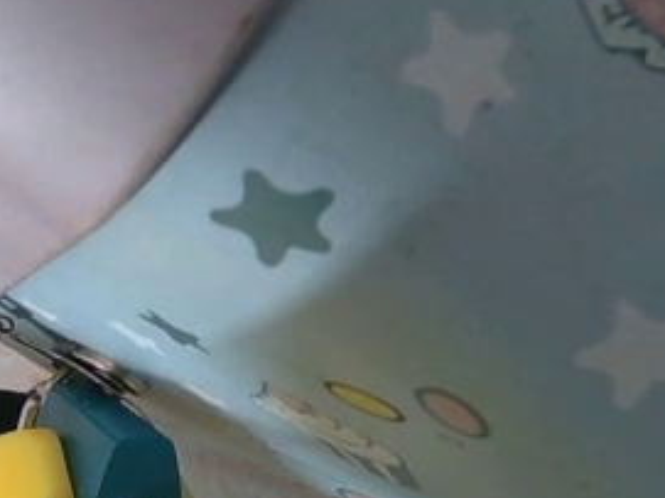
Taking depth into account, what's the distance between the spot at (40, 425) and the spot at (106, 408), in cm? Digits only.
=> 1.1
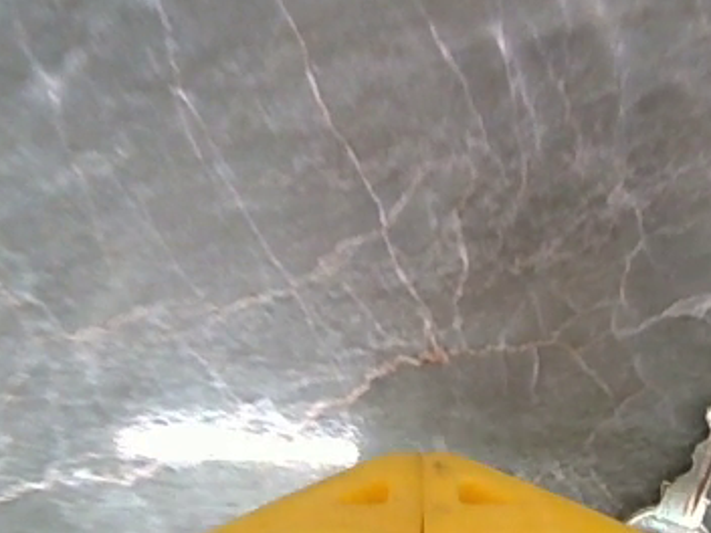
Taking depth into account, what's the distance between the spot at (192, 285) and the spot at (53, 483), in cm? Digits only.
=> 4.2
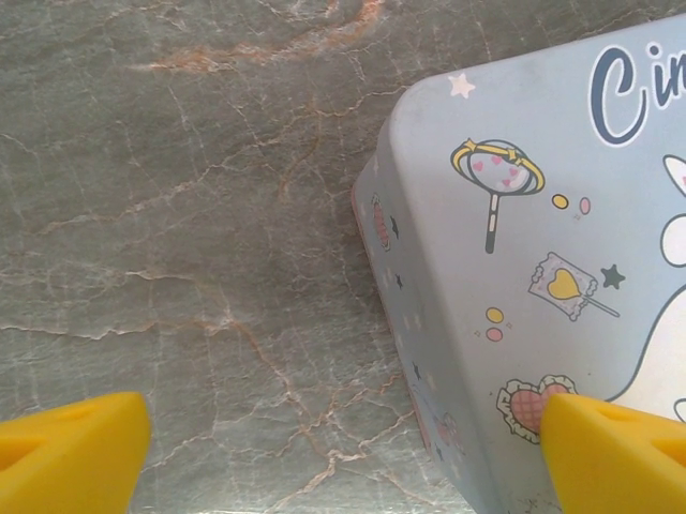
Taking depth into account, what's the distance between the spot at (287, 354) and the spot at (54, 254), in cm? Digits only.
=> 9.3
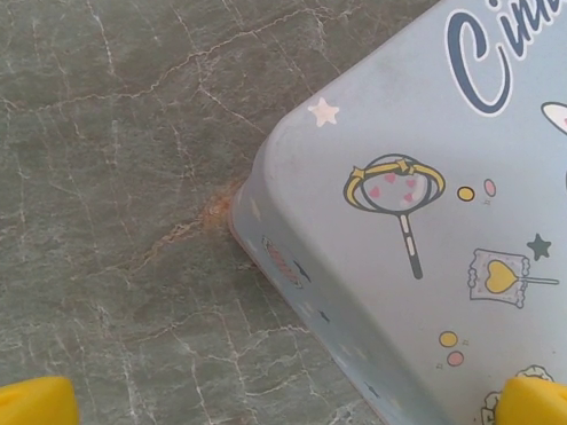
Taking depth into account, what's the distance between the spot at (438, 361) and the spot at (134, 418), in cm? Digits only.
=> 10.0
